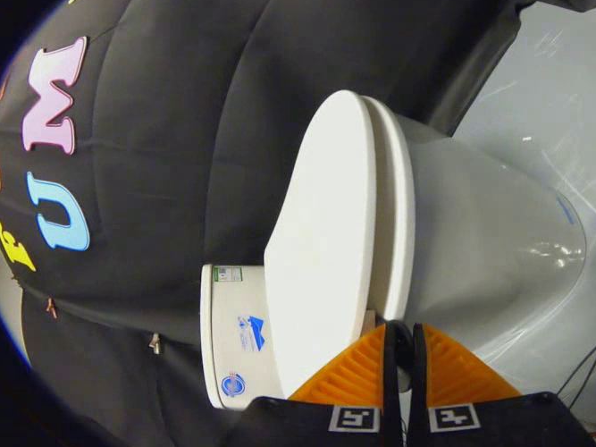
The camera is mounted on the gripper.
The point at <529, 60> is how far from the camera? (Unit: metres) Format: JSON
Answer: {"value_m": 0.446}
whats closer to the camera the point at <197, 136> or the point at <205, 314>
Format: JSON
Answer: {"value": "point at <205, 314>"}
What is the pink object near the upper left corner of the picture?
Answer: It is a pink decorative letter M.
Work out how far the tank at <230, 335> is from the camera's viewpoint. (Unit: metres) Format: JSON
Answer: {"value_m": 0.537}
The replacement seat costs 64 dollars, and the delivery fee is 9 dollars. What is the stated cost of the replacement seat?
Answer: 64 dollars
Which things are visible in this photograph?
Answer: Toilet, black fabric, colourful letters, clips, orange gripper fingers
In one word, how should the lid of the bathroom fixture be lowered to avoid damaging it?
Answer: Gently
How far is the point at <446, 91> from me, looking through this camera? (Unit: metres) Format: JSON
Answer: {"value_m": 0.629}
